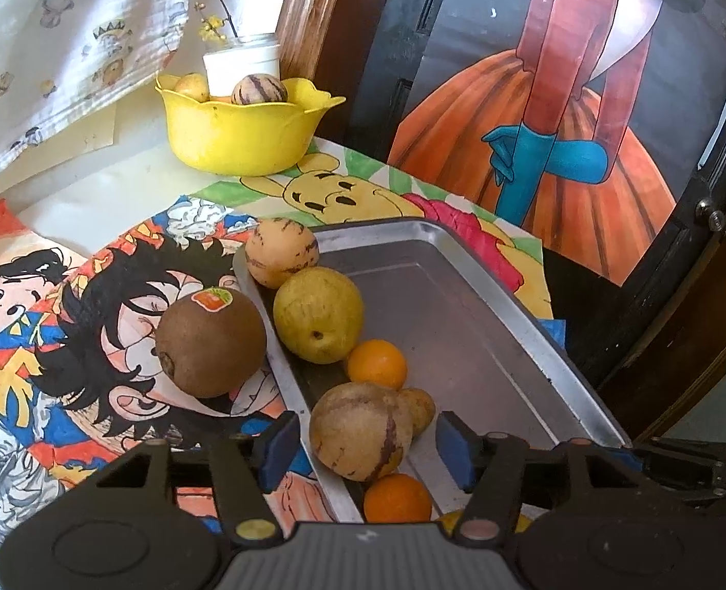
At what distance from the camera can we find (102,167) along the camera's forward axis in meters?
0.354

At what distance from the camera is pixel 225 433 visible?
180mm

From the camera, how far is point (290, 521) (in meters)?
0.152

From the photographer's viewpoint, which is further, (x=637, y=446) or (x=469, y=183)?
(x=469, y=183)

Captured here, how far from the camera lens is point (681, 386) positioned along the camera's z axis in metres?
0.545

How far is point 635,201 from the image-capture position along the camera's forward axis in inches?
24.67

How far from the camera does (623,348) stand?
0.802m

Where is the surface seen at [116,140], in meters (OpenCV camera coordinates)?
(-0.297, -0.194, 0.364)

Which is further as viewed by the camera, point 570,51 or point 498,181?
point 498,181

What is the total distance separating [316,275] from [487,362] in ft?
0.452

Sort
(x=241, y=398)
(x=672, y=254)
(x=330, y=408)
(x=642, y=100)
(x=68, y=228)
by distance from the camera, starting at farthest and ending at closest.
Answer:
(x=672, y=254) > (x=642, y=100) > (x=68, y=228) > (x=241, y=398) > (x=330, y=408)

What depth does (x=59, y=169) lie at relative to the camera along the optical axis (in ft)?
0.979

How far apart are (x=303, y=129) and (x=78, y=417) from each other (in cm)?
33.9

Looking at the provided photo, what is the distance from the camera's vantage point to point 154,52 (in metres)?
0.319

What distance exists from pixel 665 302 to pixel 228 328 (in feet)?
3.115

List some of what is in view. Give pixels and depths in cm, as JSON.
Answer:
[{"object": "tray", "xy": [467, 298], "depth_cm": 31.1}, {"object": "orange", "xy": [397, 499], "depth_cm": 14.9}, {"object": "striped melon", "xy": [357, 430], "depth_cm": 15.1}]

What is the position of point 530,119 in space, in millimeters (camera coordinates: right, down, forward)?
(311, -337, 617)

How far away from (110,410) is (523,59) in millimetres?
762
